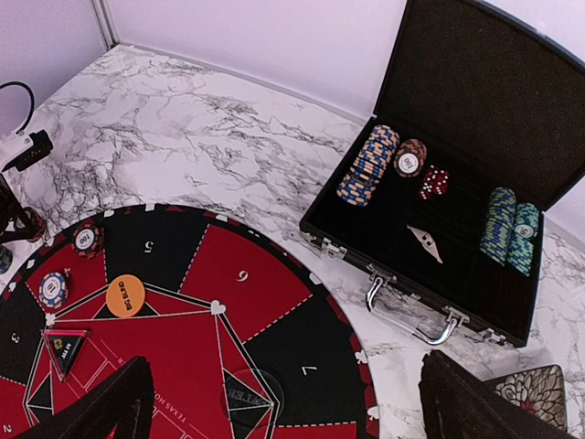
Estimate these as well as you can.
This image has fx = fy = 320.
Pixel (44,355) appears at a camera distance of 26 cm.
Of pixel (326,67) and the black chip case at (475,91), the one with the larger depth is pixel (326,67).
From the look of it, pixel (335,123) is 45 cm from the camera.
Measured from the camera, the closer of pixel (376,356) and pixel (116,380) is pixel (116,380).
Looking through the camera, pixel (196,265) is about 33 cm away.
The image puts pixel (243,178) at a depth of 40 cm.
In the real scene, the black chip case at (475,91) and pixel (335,123) are separated by 21 cm, point to point.
